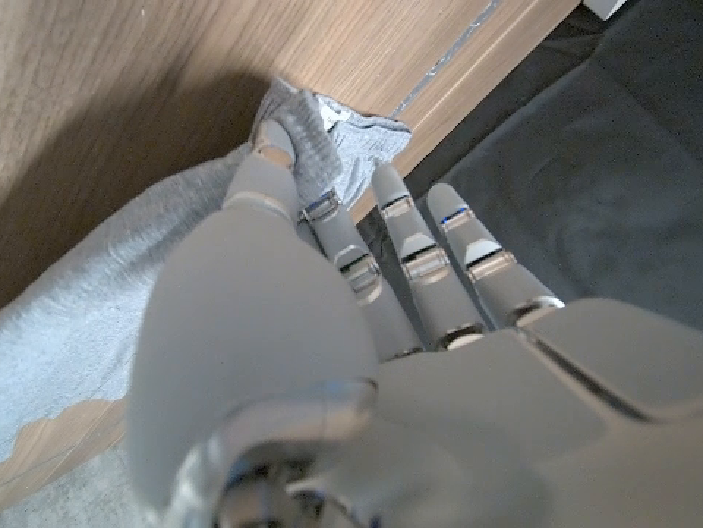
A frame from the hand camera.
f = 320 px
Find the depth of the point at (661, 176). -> About 55.0 cm.
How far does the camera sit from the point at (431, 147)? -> About 63.8 cm.
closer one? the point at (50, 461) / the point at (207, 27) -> The point at (207, 27).
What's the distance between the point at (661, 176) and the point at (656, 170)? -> About 1.0 cm.
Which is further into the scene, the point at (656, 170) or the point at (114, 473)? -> The point at (114, 473).
